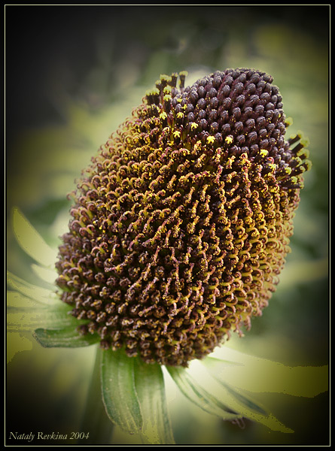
Operator: What's the spatial distance between the pale green petal near (269, 375) and the dark brown flower cone near (185, 218)? In centimetres, please. Tell me briefly.
Robot: About 2.9 cm apart.
Operator: how far away is the surface at (13, 215) from the flower stem near (95, 413)
In centimetres, please. Tell me briefly.
Robot: 3.2 cm
Operator: How far does the flower stem lie from the point of view of this shot? In centimetres, please. Tell me briefly.
Robot: Looks like 7.9 cm.
Operator: Camera-to-dark brown flower cone range? In centimetres, please. Answer in a sentence.
Robot: Its depth is about 7.5 cm.
Operator: In the actual world, the surface at (236, 122) is how far from the surface at (4, 376)? In centimetres, please. Tell me briefly.
Robot: Just about 5.0 cm.
Operator: Please tell me the depth of the pale green petal near (269, 375) as seen from the camera. In centimetres, please. Tell me briefly.
Robot: Close to 8.6 cm.
Operator: How far off is the surface at (236, 122) from whoever took this picture? In centimetres, please. Answer in a sentence.
Robot: The surface at (236, 122) sits about 7.4 cm away.
